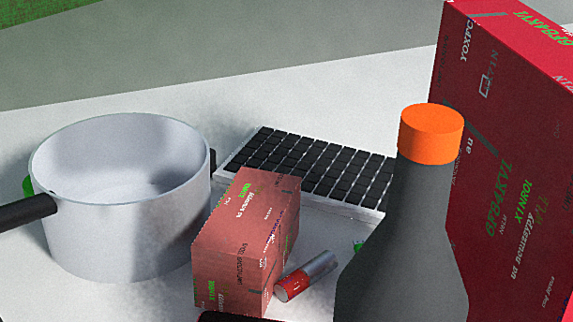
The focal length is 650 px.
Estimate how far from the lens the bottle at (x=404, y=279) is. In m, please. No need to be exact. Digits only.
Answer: 0.33
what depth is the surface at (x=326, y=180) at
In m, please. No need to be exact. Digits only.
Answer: 0.76
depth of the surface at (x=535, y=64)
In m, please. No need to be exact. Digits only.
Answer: 0.37
